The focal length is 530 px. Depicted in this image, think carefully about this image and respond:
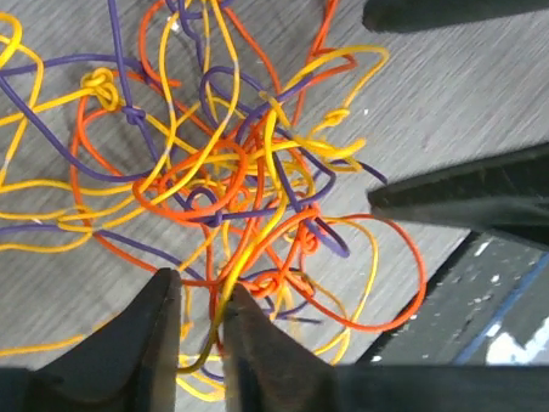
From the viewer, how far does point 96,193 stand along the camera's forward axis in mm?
175

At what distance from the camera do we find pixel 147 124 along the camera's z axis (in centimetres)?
18.0

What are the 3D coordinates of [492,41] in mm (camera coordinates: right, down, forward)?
(104, -79, 272)

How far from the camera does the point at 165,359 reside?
0.087 m

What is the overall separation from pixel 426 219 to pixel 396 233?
0.422ft

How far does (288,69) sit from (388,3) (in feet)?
0.189

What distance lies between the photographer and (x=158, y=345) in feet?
0.293

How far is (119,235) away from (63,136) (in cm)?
4.1

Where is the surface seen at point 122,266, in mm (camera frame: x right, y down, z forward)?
(-57, 23, 190)

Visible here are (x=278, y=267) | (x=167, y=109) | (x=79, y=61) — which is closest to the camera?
(x=79, y=61)

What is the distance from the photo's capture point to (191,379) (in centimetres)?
22.3

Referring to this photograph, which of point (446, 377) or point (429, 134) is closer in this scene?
point (446, 377)

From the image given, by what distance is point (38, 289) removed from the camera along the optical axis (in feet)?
0.569

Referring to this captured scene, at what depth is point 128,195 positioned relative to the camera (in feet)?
0.601

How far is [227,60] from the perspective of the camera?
19.3cm

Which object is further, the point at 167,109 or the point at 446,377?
the point at 167,109

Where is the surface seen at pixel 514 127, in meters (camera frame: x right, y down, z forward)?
(0.127, -0.042, 0.300)

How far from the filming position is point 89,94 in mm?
165

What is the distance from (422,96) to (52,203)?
17.3 centimetres

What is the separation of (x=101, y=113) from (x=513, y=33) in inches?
8.39

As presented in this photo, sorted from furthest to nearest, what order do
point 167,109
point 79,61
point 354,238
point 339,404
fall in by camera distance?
point 354,238, point 167,109, point 79,61, point 339,404

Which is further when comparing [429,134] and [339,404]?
[429,134]

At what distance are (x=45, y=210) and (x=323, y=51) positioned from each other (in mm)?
123
